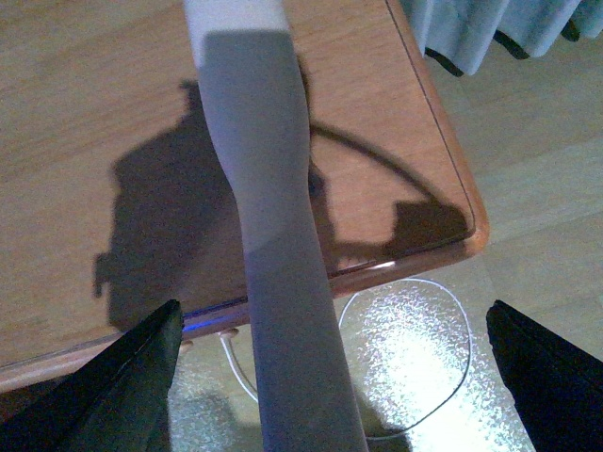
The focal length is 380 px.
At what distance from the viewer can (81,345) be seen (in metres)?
0.180

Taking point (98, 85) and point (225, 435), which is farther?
point (225, 435)

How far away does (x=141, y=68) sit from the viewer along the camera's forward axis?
206 millimetres

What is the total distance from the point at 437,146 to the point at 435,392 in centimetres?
55.9

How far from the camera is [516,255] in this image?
2.137ft

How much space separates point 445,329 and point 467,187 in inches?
20.72

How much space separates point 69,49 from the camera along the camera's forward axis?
216mm

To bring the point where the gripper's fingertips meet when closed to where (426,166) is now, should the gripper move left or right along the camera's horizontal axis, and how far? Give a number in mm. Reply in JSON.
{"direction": "right", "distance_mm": 49}

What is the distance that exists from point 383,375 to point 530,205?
1.314 ft

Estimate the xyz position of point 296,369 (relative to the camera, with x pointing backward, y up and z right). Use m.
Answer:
(-0.097, -0.036, -0.001)

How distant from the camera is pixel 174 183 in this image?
0.189m

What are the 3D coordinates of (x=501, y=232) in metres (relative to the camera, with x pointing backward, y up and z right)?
(-0.666, -0.003, 0.358)

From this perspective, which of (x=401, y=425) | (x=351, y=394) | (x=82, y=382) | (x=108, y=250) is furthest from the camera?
(x=401, y=425)

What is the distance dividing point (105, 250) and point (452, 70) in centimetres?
75.8

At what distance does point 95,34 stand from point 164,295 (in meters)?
0.159

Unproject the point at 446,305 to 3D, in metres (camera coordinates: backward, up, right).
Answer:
(-0.636, -0.128, 0.247)

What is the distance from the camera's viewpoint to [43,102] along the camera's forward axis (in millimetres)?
211

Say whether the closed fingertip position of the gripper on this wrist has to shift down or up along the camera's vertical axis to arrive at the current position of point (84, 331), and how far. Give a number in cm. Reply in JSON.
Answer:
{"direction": "down", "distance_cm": 2.7}

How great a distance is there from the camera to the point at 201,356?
69.6cm

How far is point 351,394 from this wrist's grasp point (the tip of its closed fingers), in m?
0.023

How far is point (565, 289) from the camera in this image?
627 mm

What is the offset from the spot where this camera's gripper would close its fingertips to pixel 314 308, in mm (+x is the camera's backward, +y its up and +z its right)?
(-4, 1, -4)

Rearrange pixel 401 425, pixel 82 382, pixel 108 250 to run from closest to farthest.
pixel 82 382 → pixel 108 250 → pixel 401 425

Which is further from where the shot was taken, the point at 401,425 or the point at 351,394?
the point at 401,425

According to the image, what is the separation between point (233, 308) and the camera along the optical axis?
173 mm

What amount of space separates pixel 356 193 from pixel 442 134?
0.158 ft
